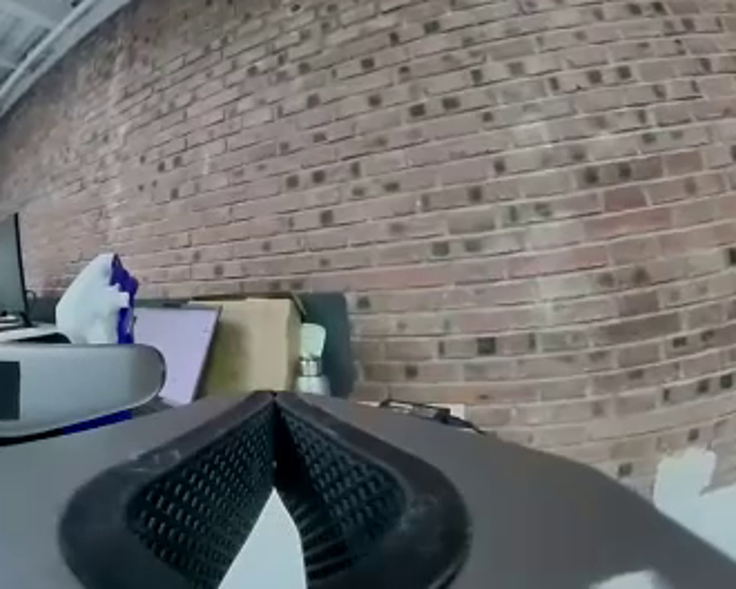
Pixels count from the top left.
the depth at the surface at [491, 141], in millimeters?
756 mm.
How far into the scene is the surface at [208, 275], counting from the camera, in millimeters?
1008 mm.
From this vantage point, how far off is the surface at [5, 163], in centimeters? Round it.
141 cm.
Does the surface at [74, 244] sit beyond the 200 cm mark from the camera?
No.
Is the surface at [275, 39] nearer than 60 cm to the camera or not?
No.
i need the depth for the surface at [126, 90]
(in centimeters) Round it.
101 cm.
